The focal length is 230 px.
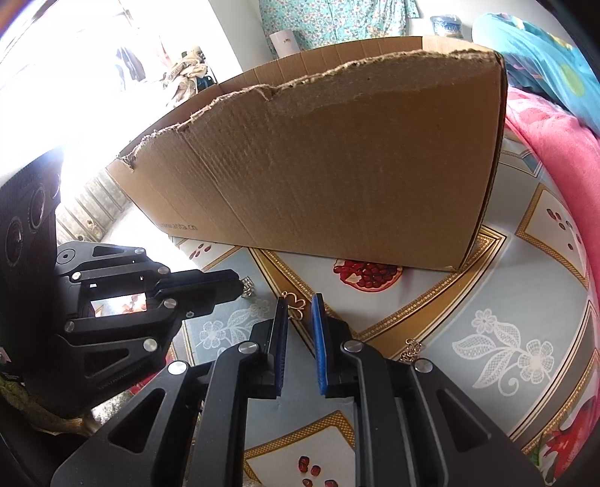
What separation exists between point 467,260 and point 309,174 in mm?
105

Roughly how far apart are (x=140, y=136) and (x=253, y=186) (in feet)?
0.640

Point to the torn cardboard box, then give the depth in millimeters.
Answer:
(338,169), 88 millimeters

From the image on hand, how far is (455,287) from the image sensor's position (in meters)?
0.105

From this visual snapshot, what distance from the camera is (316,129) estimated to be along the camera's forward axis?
0.076m

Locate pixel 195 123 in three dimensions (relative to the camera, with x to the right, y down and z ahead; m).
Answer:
(-0.048, -0.058, 0.089)

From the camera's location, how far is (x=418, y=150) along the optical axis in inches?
2.64

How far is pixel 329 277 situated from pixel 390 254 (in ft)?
0.135

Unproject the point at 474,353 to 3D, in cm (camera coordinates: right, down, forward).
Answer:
(8.5, 5.1, 7.7)

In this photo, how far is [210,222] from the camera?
0.557 ft

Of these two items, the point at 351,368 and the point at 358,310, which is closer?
the point at 351,368

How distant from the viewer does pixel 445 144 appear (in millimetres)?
60

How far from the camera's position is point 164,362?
0.087 meters

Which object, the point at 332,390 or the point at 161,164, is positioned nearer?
the point at 332,390

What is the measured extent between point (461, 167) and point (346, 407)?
0.116m

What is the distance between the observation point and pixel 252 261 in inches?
6.80

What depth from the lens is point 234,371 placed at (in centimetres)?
6.6

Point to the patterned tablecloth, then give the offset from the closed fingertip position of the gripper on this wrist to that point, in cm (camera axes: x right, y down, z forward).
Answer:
[488,300], offset (10.0, -0.9, -4.1)
